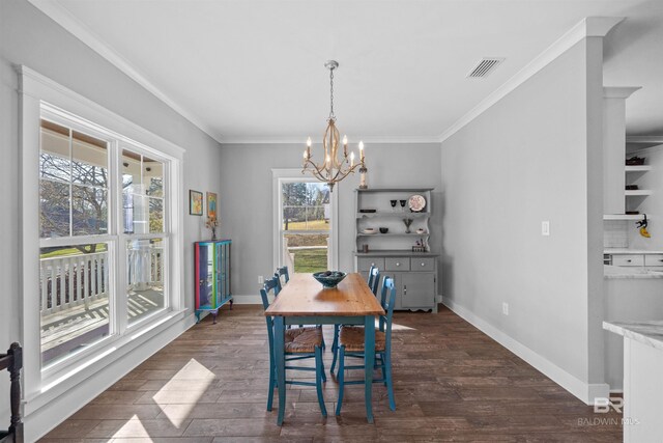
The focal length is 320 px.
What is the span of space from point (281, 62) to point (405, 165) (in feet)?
9.70

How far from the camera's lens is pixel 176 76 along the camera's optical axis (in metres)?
3.00

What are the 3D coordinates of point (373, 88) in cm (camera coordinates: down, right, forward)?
(-137, 43, 330)

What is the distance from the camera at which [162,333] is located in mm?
3395

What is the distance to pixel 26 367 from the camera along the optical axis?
6.12 feet

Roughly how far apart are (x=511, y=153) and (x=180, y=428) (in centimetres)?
364

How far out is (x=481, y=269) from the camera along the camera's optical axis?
3.89 m

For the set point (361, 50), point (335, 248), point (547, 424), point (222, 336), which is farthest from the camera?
point (335, 248)

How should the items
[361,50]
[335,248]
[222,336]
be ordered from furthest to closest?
1. [335,248]
2. [222,336]
3. [361,50]

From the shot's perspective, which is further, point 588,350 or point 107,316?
point 107,316

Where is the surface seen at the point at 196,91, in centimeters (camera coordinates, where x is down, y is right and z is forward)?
(-137, -143, 337)

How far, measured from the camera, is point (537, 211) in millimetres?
2814

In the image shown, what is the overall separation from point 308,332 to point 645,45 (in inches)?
138

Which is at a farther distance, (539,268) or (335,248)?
(335,248)

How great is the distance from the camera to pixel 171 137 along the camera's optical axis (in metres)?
3.61

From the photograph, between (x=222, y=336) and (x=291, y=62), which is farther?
(x=222, y=336)

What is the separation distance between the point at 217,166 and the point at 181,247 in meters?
1.68

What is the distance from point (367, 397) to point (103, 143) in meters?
2.89

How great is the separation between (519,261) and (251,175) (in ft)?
12.9

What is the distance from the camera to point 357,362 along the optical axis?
9.74 feet

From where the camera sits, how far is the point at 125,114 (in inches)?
110

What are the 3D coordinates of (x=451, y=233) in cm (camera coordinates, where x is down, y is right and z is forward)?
(19, 182, 483)

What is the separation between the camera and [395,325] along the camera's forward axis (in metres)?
4.09
